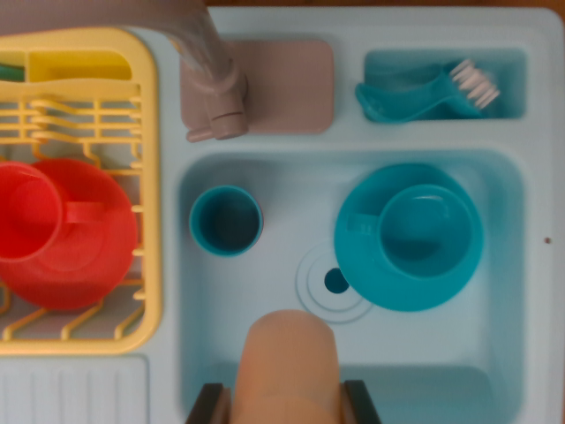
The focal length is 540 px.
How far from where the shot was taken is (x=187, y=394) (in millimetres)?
326

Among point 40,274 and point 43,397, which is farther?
point 40,274

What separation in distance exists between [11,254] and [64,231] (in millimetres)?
32

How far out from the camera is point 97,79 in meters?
0.305

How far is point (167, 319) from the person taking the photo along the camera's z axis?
313 mm

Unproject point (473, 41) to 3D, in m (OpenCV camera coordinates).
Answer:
(0.106, -0.100, 0.309)

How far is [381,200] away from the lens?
36.1 cm

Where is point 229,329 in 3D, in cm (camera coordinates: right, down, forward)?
(-4.0, 7.8, 37.4)

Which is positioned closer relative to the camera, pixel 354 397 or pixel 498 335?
pixel 354 397

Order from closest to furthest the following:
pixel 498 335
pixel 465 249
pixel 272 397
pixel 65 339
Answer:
pixel 272 397 < pixel 65 339 < pixel 465 249 < pixel 498 335

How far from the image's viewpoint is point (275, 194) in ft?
1.218

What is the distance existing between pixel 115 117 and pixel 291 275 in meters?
0.157

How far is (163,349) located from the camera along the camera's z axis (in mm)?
313

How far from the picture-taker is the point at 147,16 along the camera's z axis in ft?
0.536

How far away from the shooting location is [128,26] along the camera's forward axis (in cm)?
16.1

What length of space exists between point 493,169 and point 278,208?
141 millimetres

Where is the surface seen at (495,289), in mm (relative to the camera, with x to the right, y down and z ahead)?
(137, 47, 355)

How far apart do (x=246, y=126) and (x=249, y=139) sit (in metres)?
0.042

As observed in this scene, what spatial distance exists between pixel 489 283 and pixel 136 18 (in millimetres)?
290

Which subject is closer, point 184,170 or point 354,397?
point 354,397

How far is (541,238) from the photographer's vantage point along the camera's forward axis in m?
0.314

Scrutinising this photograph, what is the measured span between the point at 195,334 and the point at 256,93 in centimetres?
15.8

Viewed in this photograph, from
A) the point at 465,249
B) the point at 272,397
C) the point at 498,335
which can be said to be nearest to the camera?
the point at 272,397
